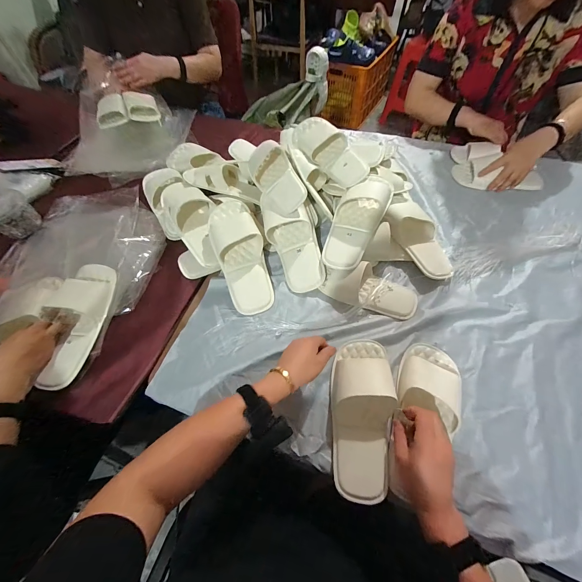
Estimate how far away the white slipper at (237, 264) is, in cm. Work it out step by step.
Edge pixels: (222, 201), (262, 312)
Real size parallel to the image plane: about 26.4 cm
Size in pixels = sqrt((262 - 222)^2 + (312 - 201)^2) = 118 px
Focal length: about 270 px
Distance from the camera = focal length * real size / size in pixels = 270 * 26.4 / 118 = 60.4 cm
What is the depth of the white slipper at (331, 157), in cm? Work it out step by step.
Edge pixels: (300, 122), (363, 180)
Real size parallel to the image plane: about 21.0 cm
Size in pixels = sqrt((363 - 300)^2 + (180 - 122)^2) = 86 px
Distance from the camera = focal length * real size / size in pixels = 270 * 21.0 / 86 = 65.9 cm
